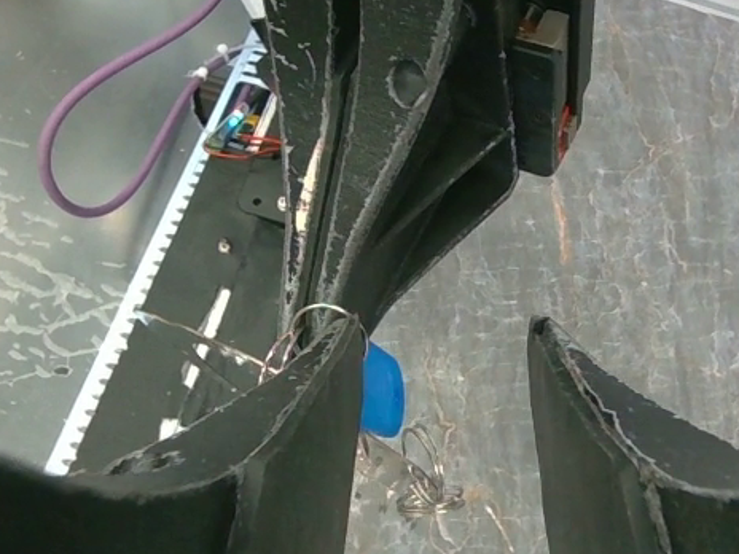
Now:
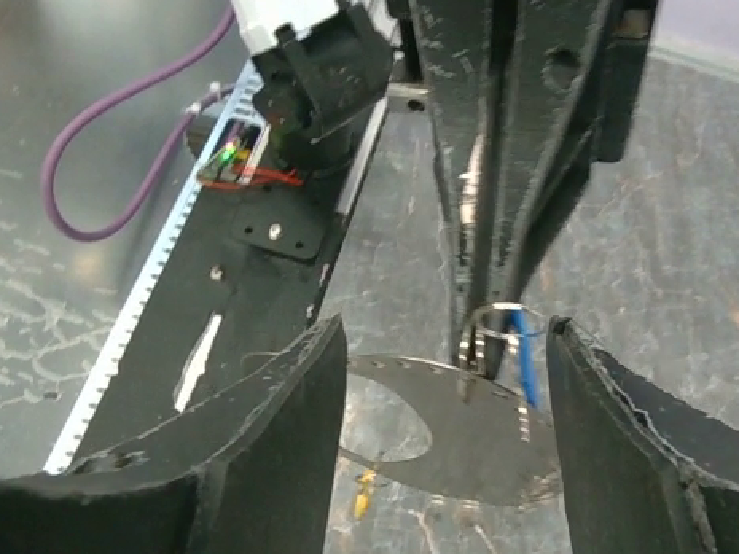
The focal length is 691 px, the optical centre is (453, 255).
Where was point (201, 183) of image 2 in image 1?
[208, 152]
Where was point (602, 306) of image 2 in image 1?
[624, 280]
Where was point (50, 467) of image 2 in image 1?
[62, 443]
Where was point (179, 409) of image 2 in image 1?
[190, 389]
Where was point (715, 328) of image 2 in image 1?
out of view
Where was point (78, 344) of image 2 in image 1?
[88, 319]
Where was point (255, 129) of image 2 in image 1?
[264, 94]
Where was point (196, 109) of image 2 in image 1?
[203, 72]
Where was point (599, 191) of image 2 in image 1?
[624, 156]
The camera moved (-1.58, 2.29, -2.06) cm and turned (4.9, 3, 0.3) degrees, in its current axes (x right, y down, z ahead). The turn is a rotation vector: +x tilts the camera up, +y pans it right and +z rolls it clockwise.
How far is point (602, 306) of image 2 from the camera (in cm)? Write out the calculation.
Same point in image 1: (624, 280)
Lens distortion: small
With the camera's turn undone = (624, 280) rotated by (-4.9, -3, -0.3) degrees = (587, 338)
Parallax in y = 338 - 306 = 32 px
Pixels from centre = 338 - 255 = 83 px
Depth = (focal length * move down - pixels from centre * move ahead) / parallax = (691 * 2.29 - 83 * (-2.06)) / 32 = (1582.39 - (-170.98)) / 32 = 1753.37 / 32 = 54.8 cm
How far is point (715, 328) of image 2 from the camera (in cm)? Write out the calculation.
Same point in image 1: out of view, so can't triangulate
Estimated depth ~ 56.3 cm
